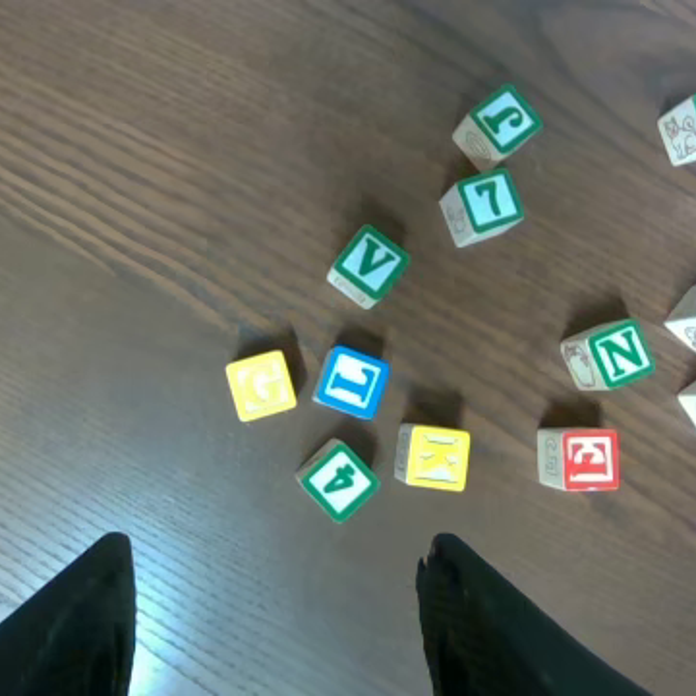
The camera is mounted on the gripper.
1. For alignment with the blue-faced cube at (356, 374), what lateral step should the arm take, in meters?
right 0.043 meters
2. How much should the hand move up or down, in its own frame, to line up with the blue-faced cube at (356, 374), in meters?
down 0.080 meters
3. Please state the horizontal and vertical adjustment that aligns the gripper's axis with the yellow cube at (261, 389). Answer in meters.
left 0.005 meters, down 0.086 meters
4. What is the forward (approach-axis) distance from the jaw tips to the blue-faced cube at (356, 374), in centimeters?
21.1 centimeters
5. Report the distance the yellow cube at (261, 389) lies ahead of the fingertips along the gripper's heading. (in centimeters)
20.6 centimeters
